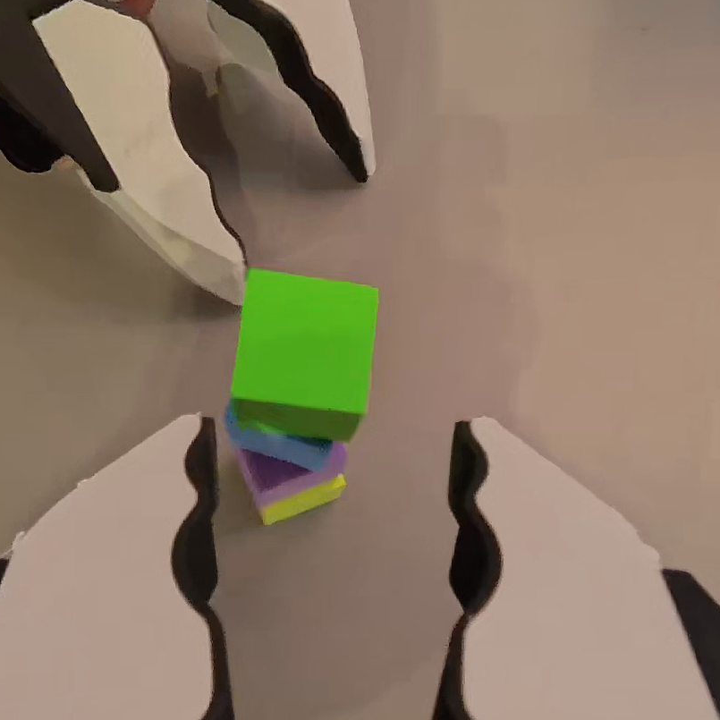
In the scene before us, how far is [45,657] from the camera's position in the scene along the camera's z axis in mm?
72

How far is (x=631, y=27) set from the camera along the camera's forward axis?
11.91 inches

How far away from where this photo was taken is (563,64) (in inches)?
11.55

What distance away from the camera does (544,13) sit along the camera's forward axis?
300mm

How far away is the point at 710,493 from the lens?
240 millimetres

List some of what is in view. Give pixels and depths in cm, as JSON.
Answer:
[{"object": "grey table", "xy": [684, 182], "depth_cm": 28.2}]
